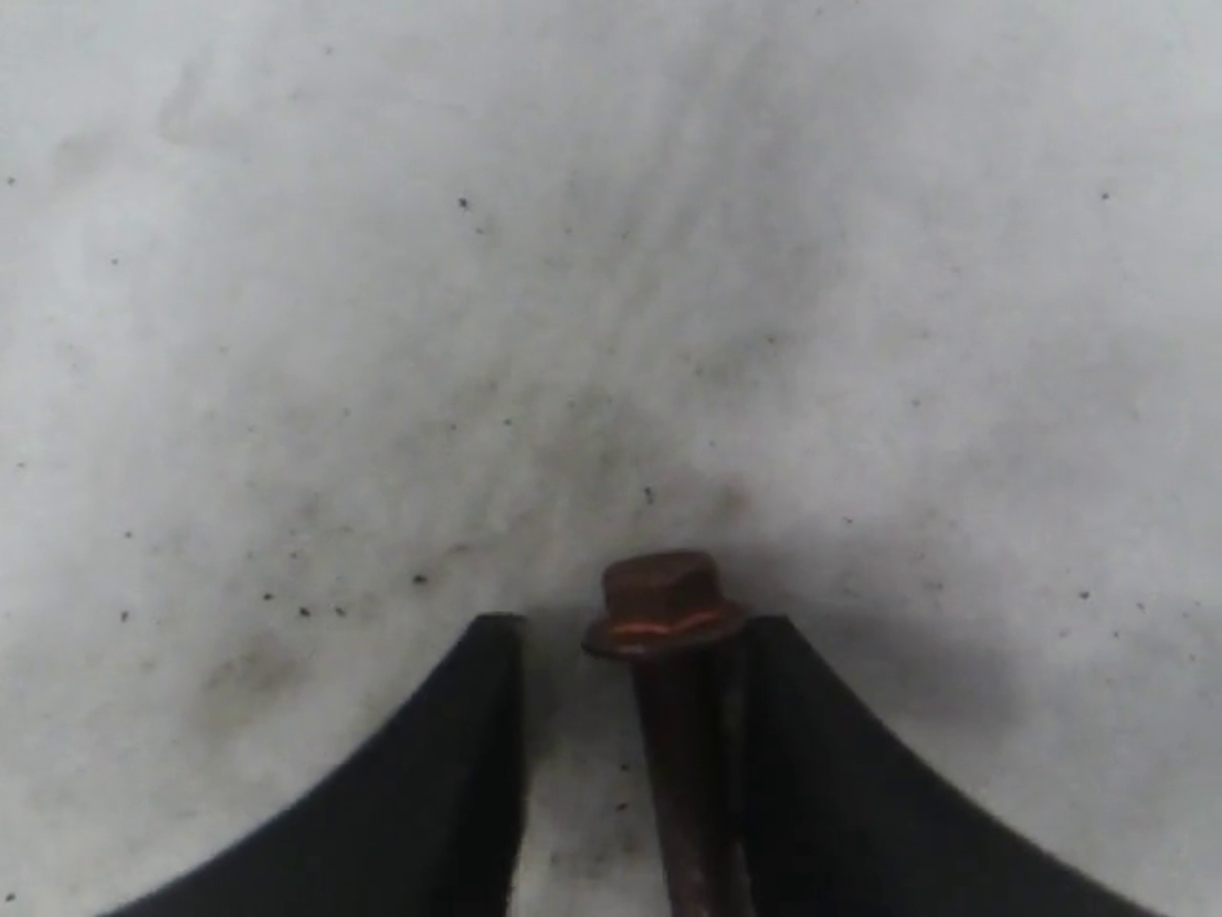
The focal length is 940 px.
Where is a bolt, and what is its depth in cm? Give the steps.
Location: (663, 625)
Endpoints: (663, 554), (663, 858)
Size in the image = 858 - 554 = 304 px
Real size ≈ 3.7 cm
Distance from the camera = focal length · real size / size in the image = 940 · 3.7 / 304 = 11.4 cm
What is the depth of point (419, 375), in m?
0.123
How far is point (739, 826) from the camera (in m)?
0.110
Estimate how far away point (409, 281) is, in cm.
12.4
